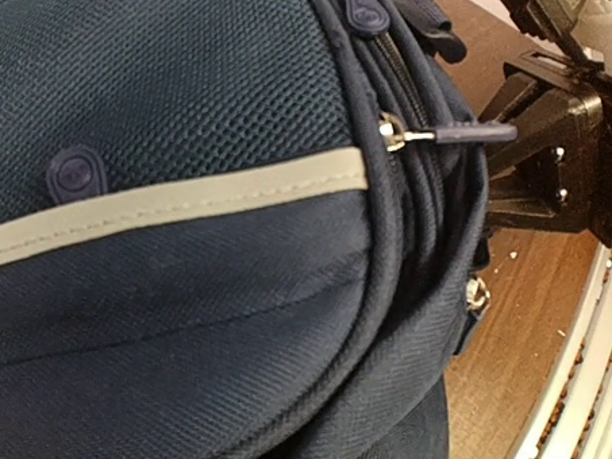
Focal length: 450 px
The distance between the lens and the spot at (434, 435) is 14 centimetres.
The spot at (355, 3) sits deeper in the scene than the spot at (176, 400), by 6 centimetres.
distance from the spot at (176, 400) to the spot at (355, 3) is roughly 12 centimetres
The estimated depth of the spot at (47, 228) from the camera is 8 centimetres.
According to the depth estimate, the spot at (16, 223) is 8 centimetres from the camera.
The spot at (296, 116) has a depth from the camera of 10 centimetres.
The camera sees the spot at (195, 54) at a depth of 10 centimetres.
